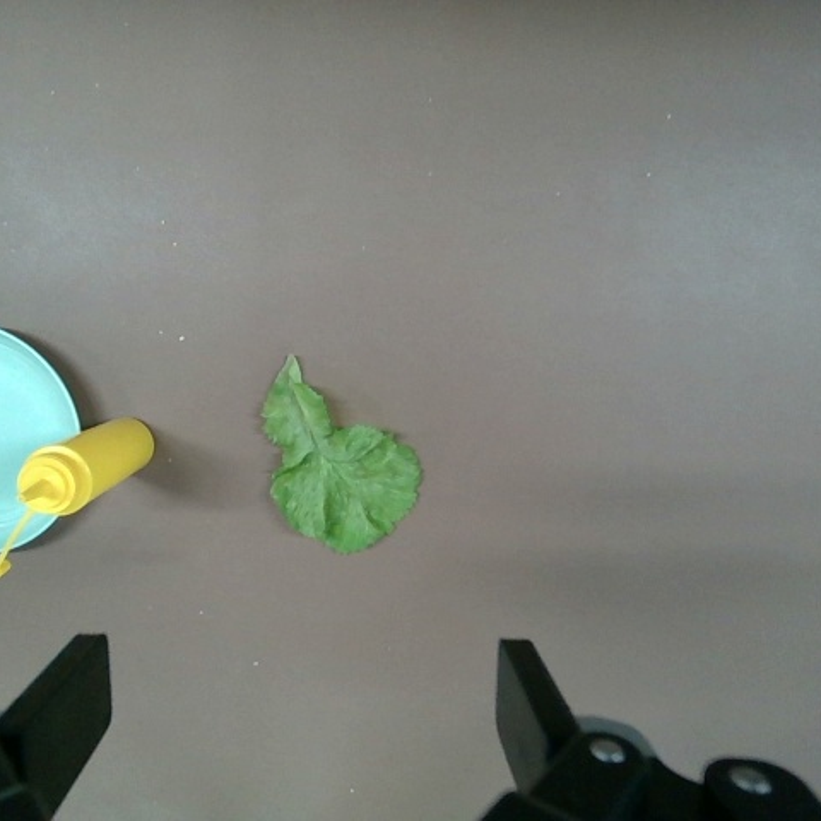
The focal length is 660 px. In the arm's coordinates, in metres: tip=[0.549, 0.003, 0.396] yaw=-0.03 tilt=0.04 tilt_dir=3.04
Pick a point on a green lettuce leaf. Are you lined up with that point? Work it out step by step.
Green lettuce leaf: at (346, 483)
Spot straight below the gripper: (354, 432)
Error right in the image ≈ -0.008 m
Error up in the image ≈ -0.042 m
Image right, in the arm's axes = (cos(yaw), sin(yaw)) = (cos(-0.03), sin(-0.03)) = (1.000, -0.030)
Image up, in the arm's axes = (-sin(yaw), cos(yaw)) = (0.030, 1.000)
Move = error right × image right + error up × image up = -0.008 × (1.000, -0.030) + (-0.042) × (0.030, 1.000) = (-0.009, -0.042) m
New position = tip + move = (0.549, 0.003) + (-0.009, -0.042) = (0.540, -0.039) m
Length of the move = √((-0.009)² + (-0.042)²) = 0.043 m
Lined up (within 0.02 m)? 0.043 ≥ 0.02, so no
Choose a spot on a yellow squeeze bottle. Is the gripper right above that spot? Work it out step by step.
Yellow squeeze bottle: at (62, 478)
Spot straight below the gripper: (354, 432)
Error right in the image ≈ -0.181 m
Error up in the image ≈ -0.007 m
Image right, in the arm's axes = (cos(yaw), sin(yaw)) = (cos(-0.03), sin(-0.03)) = (1.000, -0.030)
Image up, in the arm's axes = (-sin(yaw), cos(yaw)) = (0.030, 1.000)
Move = error right × image right + error up × image up = -0.181 × (1.000, -0.030) + (-0.007) × (0.030, 1.000) = (-0.181, -0.002) m
New position = tip + move = (0.549, 0.003) + (-0.181, -0.002) = (0.368, 0.001) m
Length of the move = √((-0.181)² + (-0.002)²) = 0.181 m
Lined up (within 0.02 m)? 0.181 ≥ 0.02, so no
